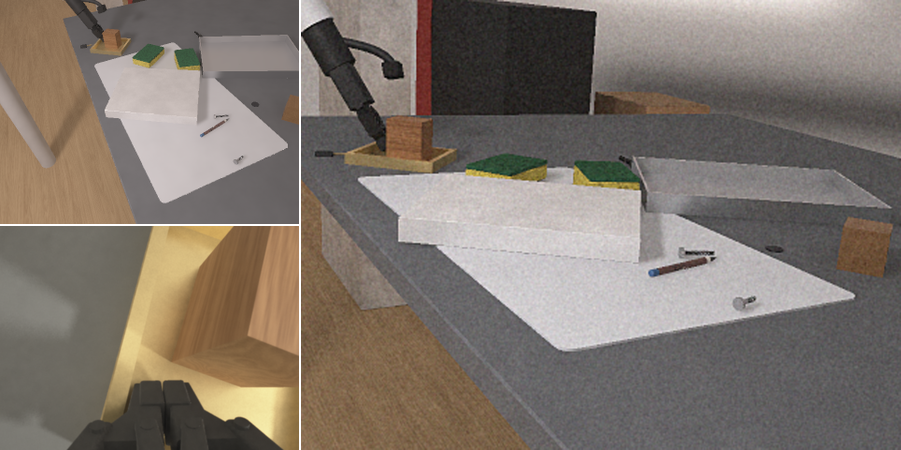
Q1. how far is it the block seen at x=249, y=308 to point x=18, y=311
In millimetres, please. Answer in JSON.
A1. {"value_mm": 98}

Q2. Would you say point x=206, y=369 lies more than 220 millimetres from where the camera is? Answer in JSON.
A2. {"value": false}

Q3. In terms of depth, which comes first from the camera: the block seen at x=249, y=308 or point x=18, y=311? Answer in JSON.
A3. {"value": "block seen at x=249, y=308"}

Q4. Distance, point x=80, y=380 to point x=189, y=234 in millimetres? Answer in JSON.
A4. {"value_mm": 98}

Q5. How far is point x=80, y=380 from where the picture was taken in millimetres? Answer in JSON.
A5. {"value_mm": 107}

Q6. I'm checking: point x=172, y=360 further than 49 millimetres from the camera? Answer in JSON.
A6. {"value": true}

